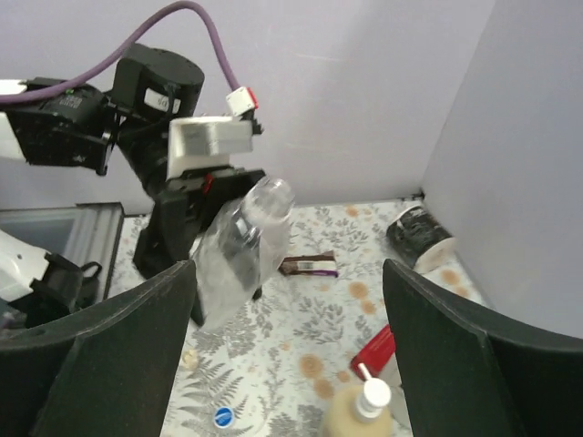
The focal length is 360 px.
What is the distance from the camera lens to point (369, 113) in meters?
0.767

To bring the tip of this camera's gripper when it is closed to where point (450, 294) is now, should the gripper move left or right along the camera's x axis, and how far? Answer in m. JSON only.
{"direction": "right", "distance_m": 0.048}

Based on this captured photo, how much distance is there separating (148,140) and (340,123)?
0.517m

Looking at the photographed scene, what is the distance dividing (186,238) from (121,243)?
0.486m

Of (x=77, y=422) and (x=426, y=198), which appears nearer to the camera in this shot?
(x=77, y=422)

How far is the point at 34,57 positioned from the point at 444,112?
31.35 inches

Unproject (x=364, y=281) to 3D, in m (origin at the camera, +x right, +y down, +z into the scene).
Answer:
(0.145, 0.117, 0.709)

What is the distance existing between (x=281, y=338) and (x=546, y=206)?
19.47 inches

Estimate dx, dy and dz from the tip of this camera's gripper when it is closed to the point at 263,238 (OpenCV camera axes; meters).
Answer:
(-0.016, -0.009, 0.076)

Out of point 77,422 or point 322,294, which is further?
point 322,294

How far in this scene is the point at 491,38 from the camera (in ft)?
2.218

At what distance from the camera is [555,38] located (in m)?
0.559

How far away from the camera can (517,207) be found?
2.123 ft

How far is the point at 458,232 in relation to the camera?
31.81 inches

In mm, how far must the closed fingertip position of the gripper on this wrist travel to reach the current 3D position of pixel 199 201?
177

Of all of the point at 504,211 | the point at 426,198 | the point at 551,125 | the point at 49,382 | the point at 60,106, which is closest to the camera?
the point at 49,382

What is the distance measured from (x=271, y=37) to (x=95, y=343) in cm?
64.8

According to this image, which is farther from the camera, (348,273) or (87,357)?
(348,273)

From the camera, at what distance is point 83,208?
787 mm

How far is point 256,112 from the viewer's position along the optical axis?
0.713 metres

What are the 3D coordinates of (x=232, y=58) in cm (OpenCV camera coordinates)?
(-10.5, -29.1, 63.2)

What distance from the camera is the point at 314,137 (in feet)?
2.559

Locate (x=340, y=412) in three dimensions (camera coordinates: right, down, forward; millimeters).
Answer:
(57, 224, 418)

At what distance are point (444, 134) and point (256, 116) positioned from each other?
0.445 meters

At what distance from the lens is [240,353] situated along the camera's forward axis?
0.584 metres

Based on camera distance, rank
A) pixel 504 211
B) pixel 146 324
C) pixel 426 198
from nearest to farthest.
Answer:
pixel 146 324
pixel 504 211
pixel 426 198

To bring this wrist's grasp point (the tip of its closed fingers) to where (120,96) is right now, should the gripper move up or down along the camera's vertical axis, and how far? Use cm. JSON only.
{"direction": "up", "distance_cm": 12.7}
